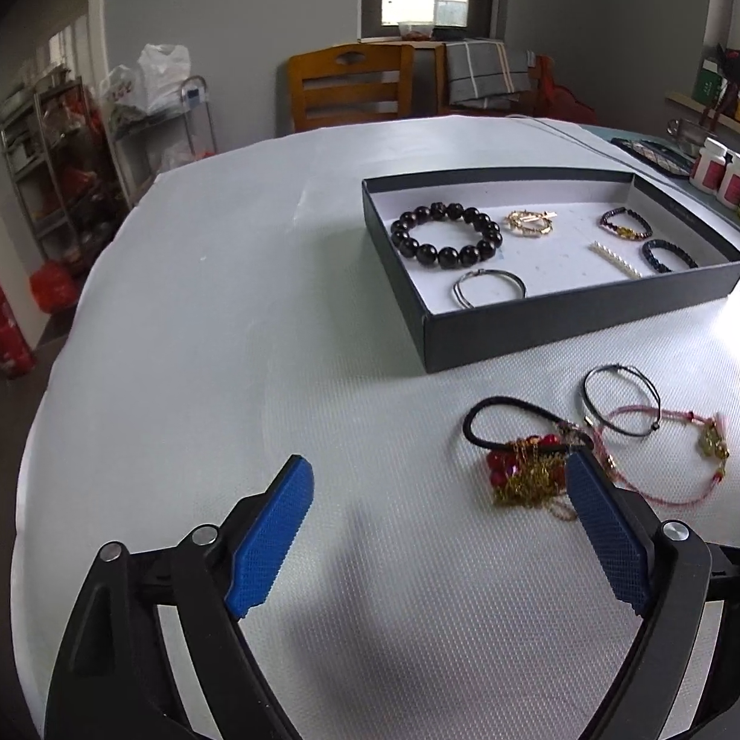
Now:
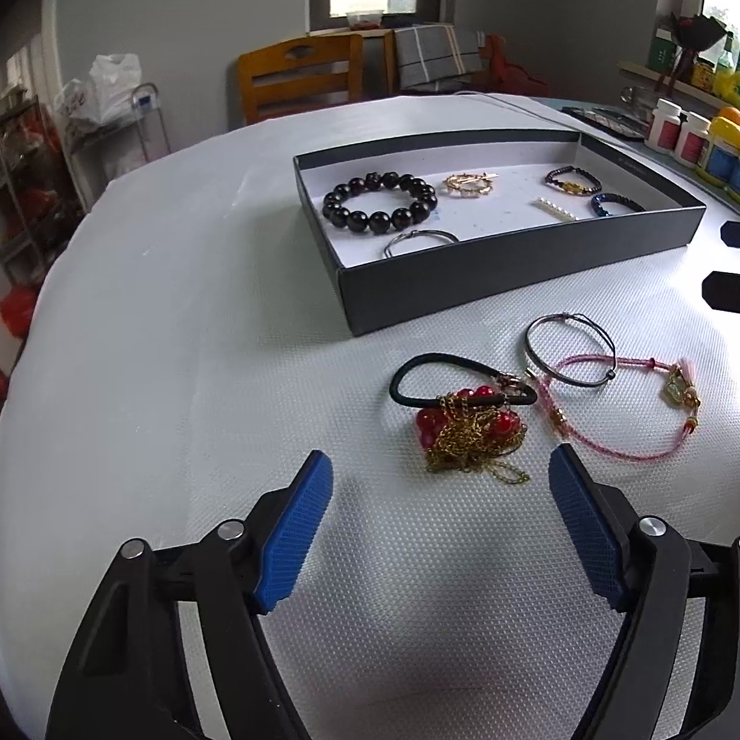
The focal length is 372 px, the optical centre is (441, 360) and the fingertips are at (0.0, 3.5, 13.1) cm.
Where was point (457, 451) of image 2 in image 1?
[526, 492]
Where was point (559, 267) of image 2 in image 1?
[613, 317]
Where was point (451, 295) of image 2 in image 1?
[517, 340]
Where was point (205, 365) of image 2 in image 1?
[273, 389]
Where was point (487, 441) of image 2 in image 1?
[551, 484]
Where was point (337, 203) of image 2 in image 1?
[405, 231]
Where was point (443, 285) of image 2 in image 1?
[512, 330]
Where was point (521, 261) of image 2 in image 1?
[581, 311]
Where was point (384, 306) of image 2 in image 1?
[457, 347]
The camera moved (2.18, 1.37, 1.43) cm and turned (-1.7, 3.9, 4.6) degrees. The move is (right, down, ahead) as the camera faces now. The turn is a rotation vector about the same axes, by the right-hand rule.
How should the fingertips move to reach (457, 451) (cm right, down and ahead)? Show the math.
Same point in image 1: (526, 492)
Lens distortion: too large to triangulate
Depth ≈ 12.7 cm
Right of the camera = (x - centre x) * depth / focal length = (457 - 441) * 12.7 / 372 = 0.5 cm
Down from the camera = (y - centre y) * depth / focal length = (451 - 360) * 12.7 / 372 = 3.1 cm
Offset = (right, down, depth) - fingertips = (0.5, 3.1, 12.7) - (0.0, 3.5, 13.1) = (0.5, -0.4, -0.4) cm
Is that point where the fingertips would close? yes
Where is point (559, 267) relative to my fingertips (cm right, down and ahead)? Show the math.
Same point in image 1: (613, 317)
Lens distortion: small
Corrected for the turn = (613, 317) rotated by (1.7, -3.9, -4.6) degrees = (580, 295)
Parallax in y = 295 - 267 = 28 px
Pixels from centre = 295 - 360 = -65 px
Depth = (focal length * move down - pixels from centre * move ahead) / parallax = (372 * 1.37 - (-65) * 1.43) / 28 = (509.64 - (-92.95)) / 28 = 602.59 / 28 = 21.5 cm
Right of the camera ≈ 7.2 cm
Down from the camera ≈ -5.7 cm
Offset = (right, down, depth) - fingertips = (7.2, -5.7, 21.5) - (0.0, 3.5, 13.1) = (7.2, -9.2, 8.4) cm
Is that point where the fingertips would close? no
